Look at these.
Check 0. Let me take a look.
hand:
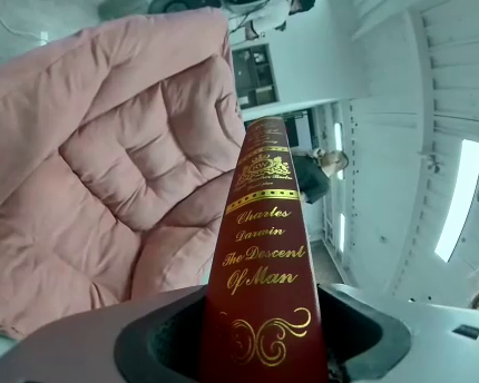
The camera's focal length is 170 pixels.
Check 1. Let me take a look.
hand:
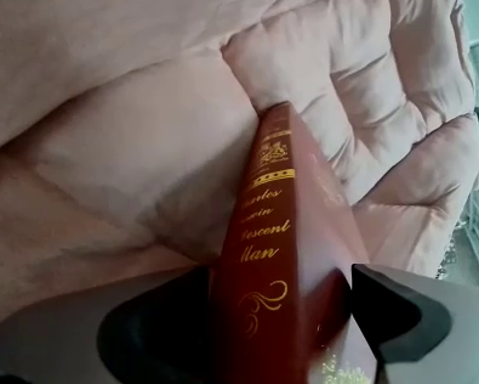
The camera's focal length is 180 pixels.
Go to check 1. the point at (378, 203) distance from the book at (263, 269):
1 ft
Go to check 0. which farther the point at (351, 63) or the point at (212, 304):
The point at (351, 63)
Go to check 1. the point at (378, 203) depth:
1 ft
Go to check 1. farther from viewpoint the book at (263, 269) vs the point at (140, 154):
The point at (140, 154)
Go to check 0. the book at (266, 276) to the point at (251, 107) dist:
8 ft
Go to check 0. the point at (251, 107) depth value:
7 ft
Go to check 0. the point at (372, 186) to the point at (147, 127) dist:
11 ft
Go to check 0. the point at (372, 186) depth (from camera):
8 ft
